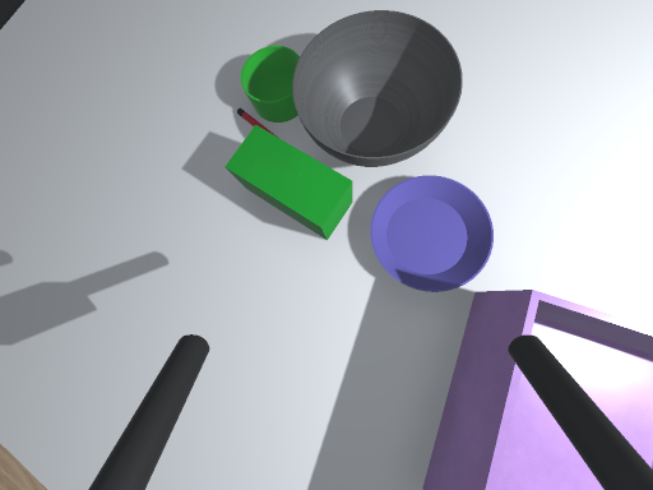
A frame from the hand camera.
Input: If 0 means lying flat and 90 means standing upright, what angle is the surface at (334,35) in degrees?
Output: 82°
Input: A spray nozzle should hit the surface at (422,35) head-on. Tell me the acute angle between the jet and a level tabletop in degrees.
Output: 9°
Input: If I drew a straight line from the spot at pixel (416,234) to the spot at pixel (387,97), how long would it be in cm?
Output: 15.4 cm
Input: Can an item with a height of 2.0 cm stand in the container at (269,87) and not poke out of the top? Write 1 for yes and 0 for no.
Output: 1
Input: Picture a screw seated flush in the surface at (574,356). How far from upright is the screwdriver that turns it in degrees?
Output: 0°
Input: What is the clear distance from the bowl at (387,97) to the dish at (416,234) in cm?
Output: 1.9 cm
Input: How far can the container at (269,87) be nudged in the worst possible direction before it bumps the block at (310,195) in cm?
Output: 3.8 cm
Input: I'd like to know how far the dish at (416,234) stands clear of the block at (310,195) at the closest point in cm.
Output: 2.5 cm
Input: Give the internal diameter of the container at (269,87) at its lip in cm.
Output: 6.3 cm
